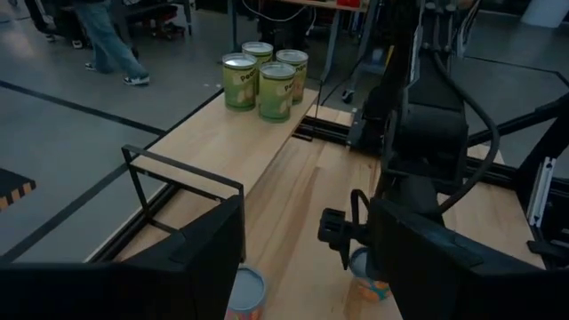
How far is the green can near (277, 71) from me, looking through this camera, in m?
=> about 0.530 m
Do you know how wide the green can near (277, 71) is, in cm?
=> about 6.0 cm
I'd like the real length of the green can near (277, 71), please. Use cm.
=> about 11.2 cm
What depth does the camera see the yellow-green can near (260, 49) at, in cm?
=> about 61.0 cm
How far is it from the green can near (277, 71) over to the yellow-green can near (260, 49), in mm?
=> about 115 mm
